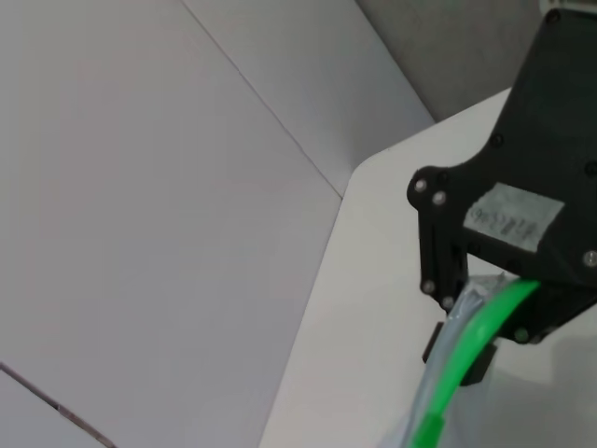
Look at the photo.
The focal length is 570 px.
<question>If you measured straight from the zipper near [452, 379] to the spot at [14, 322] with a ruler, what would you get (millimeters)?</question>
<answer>About 295 mm apart.</answer>
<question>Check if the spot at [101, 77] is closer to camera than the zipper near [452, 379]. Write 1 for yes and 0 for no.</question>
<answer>0</answer>
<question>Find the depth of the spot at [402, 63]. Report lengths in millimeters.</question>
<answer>The spot at [402, 63] sits about 962 mm away.</answer>
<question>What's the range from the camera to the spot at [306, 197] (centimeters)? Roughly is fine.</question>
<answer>Depth: 64 cm.</answer>
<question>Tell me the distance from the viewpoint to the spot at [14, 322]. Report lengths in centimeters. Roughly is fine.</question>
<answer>Maybe 35 cm.</answer>
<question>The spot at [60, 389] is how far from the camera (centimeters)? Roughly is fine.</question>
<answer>It's about 36 cm away.</answer>
